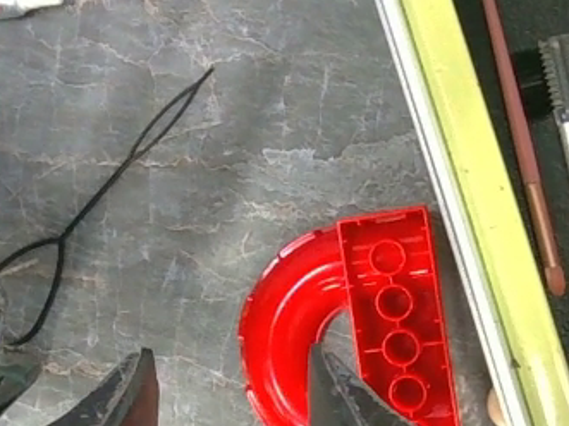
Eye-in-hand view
If you measured from the camera, would the spot at pixel (x=550, y=167) or the spot at pixel (x=533, y=373) be closer?
Answer:
spot at pixel (x=533, y=373)
So which is further, the spot at pixel (x=281, y=45) or the spot at pixel (x=0, y=368)?
Answer:
spot at pixel (x=281, y=45)
How far does the spot at pixel (x=116, y=248) sit from the spot at pixel (x=143, y=397), in centimetres? Roughly is fine.
Answer:
19
What's the camera's distance to the spot at pixel (x=116, y=248), in centimetres? Roughly is fine.
Answer:
30
